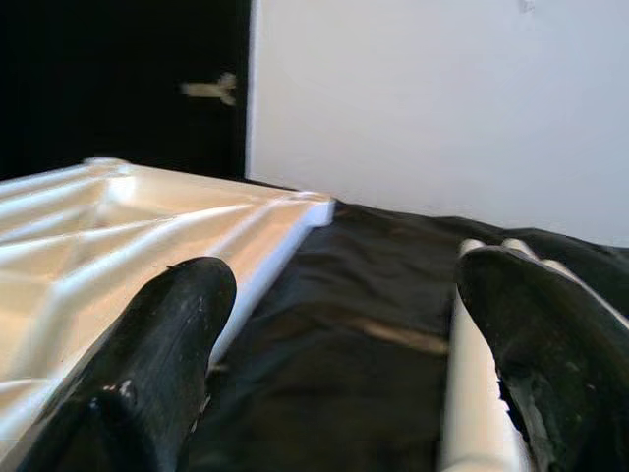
Figure out whether the point at (85, 194) or the point at (367, 282) is nearer the camera.

the point at (367, 282)

Compare the depth of the point at (273, 145) and the point at (326, 414). Which is farther?

the point at (273, 145)

Between the point at (222, 212) and the point at (250, 96), which is at greater depth?

the point at (250, 96)

Compute the depth of the point at (385, 374) in camera coordinates.

~26.8 centimeters

